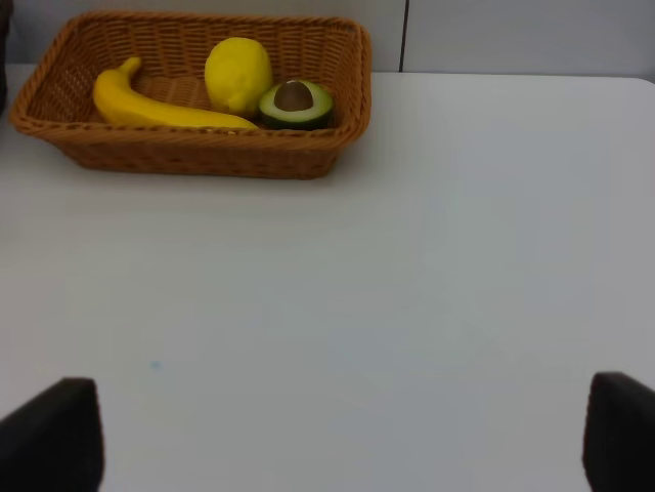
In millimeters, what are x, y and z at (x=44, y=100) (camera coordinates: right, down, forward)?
(-243, -129, 538)

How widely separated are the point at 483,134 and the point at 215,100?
256 mm

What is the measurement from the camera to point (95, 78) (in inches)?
24.59

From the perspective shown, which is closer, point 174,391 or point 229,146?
point 174,391

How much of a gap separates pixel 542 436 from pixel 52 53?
0.518 metres

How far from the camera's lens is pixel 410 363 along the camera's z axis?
1.378ft

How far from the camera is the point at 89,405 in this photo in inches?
4.47

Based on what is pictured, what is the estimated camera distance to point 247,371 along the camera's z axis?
41.6cm

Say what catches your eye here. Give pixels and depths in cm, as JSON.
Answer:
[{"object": "orange-tan basket", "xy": [195, 154], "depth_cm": 51.5}]

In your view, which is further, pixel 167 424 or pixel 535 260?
pixel 535 260

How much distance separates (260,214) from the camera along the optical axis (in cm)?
52.0

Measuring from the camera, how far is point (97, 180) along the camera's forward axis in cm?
55.0

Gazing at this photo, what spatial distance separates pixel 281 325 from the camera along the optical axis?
44.2 cm

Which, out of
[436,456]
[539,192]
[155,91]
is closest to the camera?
[436,456]

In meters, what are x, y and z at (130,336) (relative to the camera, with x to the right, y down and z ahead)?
(-0.137, 0.061, 0.436)

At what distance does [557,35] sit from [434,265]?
0.319 m

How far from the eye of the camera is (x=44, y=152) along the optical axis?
576mm

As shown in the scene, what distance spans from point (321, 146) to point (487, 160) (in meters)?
0.174
